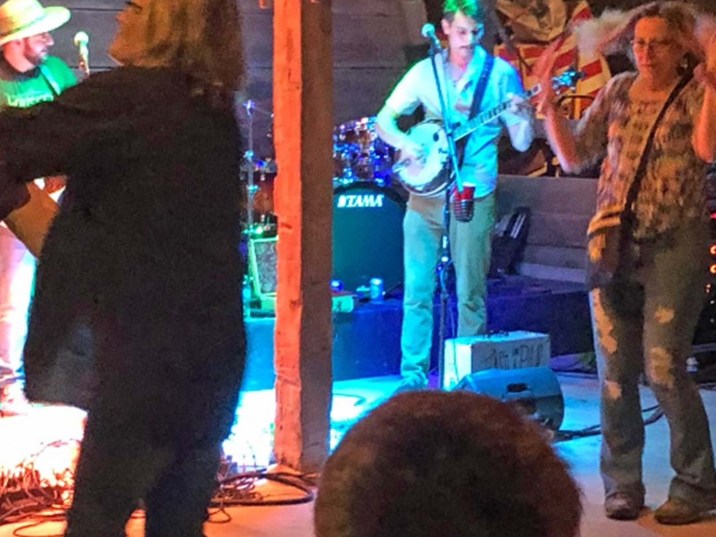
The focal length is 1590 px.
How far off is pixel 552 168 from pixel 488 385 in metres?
4.27

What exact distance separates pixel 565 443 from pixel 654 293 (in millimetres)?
1438

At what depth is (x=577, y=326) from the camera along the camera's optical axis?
27.8 ft

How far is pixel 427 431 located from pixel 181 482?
6.20 ft

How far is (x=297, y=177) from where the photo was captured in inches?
222

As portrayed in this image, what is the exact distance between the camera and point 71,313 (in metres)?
2.97

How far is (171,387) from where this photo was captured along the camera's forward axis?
9.91 ft

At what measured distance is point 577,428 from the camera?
22.0 feet

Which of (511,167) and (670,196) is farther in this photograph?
(511,167)

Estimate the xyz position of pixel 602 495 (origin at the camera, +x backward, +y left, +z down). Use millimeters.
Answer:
(-5539, -848, 786)

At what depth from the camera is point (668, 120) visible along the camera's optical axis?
508 cm

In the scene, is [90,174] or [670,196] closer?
[90,174]

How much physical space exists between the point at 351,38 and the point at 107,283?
634cm

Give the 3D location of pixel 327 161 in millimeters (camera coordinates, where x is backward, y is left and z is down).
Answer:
(-5704, 109, -384)

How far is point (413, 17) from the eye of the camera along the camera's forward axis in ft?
30.4

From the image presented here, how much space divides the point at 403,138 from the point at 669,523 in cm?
275

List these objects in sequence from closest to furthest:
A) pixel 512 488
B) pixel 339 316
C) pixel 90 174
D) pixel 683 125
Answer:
1. pixel 512 488
2. pixel 90 174
3. pixel 683 125
4. pixel 339 316

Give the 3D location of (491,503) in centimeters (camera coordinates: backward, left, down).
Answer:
(-126, -11, 19)

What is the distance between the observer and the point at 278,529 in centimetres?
510

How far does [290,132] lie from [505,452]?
14.5ft

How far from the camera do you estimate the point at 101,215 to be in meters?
2.97

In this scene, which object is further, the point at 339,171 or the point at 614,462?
the point at 339,171

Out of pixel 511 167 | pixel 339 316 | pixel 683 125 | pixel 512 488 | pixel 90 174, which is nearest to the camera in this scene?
pixel 512 488
